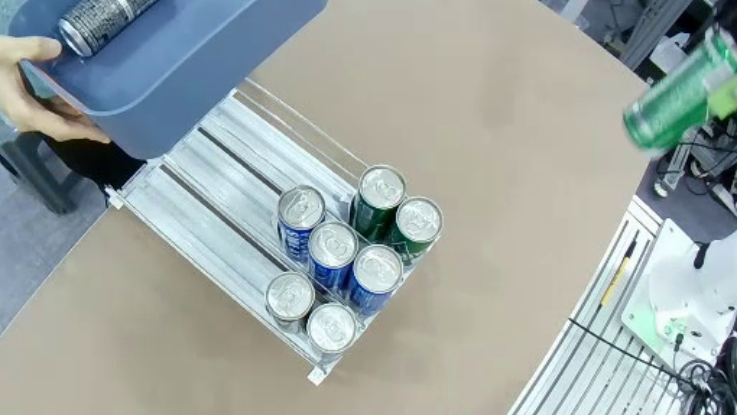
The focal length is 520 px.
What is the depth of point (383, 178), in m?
0.55
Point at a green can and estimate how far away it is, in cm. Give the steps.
Location: (382, 188)
Opposite edges: (358, 192), (395, 211)
Size in the image = sqrt((395 - 358)^2 + (211 - 192)^2) = 42 px
Physical size ≈ 4.5 cm
Depth = focal length * physical size / size in the image = 520 * 4.5 / 42 = 55.7 cm
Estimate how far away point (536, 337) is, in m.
0.65
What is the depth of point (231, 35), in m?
0.40
